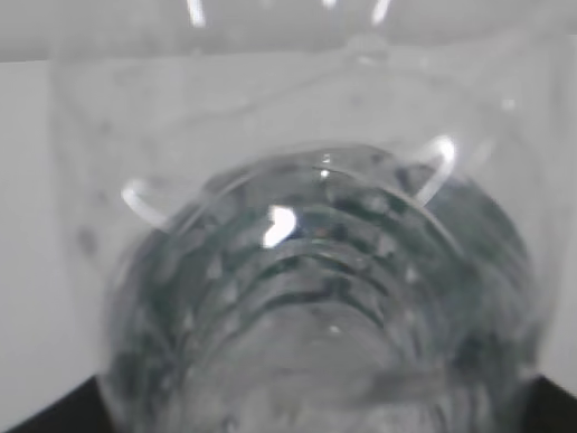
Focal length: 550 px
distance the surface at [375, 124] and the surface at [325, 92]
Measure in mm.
My estimate is 48 mm.
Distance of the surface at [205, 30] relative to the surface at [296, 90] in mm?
Straight line: 101 mm.
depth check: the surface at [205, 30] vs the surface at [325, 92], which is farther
The surface at [205, 30].
